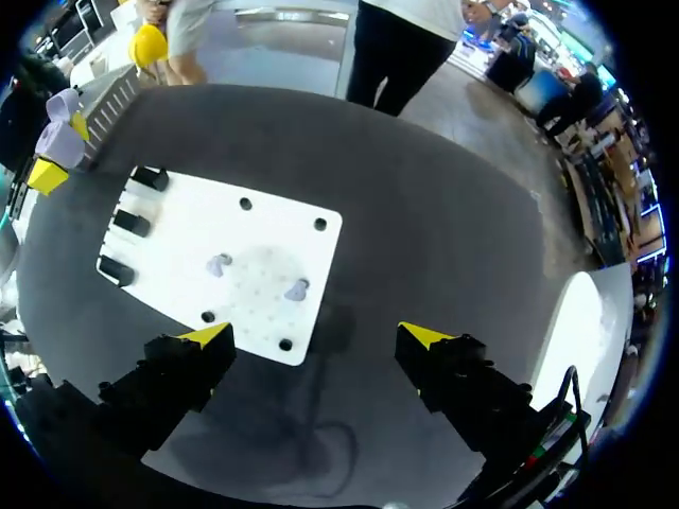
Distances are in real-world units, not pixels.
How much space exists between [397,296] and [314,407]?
147 millimetres

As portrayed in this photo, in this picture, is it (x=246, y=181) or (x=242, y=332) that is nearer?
(x=242, y=332)

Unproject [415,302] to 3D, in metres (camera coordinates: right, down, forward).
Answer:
(0.095, 0.058, 0.223)

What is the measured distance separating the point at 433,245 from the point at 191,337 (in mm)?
246

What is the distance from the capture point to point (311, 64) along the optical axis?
1096mm

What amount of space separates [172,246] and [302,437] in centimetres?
25.3

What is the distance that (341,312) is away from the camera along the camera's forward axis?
214 mm

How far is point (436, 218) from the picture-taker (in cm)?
24.7

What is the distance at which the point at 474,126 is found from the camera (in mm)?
1188

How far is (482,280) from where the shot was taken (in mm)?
235

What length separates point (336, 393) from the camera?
0.195 m

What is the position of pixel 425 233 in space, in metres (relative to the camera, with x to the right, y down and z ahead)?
(0.114, -0.017, 0.241)

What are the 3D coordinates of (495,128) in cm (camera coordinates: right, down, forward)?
(135.7, -96.2, 121.9)

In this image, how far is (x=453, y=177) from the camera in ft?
0.866

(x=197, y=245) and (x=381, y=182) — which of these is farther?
(x=381, y=182)

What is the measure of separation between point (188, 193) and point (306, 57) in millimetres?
1543

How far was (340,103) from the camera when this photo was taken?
0.274 m

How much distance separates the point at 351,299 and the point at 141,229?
245mm

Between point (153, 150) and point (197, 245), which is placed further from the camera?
point (153, 150)

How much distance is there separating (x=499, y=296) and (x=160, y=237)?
429 millimetres

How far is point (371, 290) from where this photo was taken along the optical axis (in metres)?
0.222
